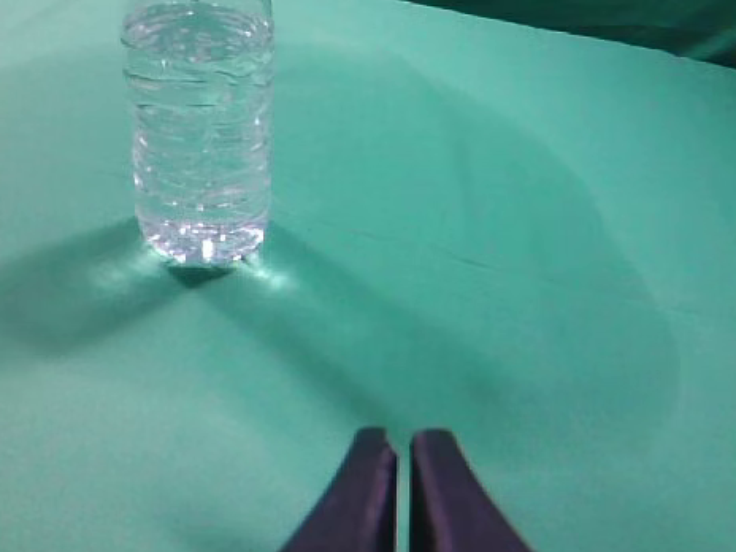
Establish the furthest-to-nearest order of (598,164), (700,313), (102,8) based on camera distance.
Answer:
1. (102,8)
2. (598,164)
3. (700,313)

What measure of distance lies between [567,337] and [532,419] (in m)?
0.06

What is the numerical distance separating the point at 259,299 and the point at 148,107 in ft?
0.31

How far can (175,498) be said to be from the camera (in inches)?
10.57

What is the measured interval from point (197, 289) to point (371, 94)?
0.23m

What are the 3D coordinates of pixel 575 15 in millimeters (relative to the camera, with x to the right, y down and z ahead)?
(183, -230, 675)

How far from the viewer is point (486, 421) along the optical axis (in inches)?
12.06

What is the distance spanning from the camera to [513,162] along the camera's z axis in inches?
18.37

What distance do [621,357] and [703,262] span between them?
99 millimetres

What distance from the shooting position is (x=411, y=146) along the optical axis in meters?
0.47

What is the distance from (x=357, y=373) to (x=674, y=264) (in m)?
0.19

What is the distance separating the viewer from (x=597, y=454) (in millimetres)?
298

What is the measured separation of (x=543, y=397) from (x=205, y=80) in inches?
7.27

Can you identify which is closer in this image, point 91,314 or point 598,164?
point 91,314

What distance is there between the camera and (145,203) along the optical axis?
34.1 centimetres

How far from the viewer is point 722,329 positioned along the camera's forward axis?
1.193 feet

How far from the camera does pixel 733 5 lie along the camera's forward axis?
0.64 meters

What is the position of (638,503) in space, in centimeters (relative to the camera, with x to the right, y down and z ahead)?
(9.8, 8.3, 28.3)

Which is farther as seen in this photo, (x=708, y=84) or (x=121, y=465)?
(x=708, y=84)

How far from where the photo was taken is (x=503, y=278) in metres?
0.38

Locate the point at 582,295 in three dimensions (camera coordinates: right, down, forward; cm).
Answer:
(10.4, 1.0, 37.3)

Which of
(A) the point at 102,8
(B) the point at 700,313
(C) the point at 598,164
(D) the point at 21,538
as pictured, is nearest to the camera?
(D) the point at 21,538
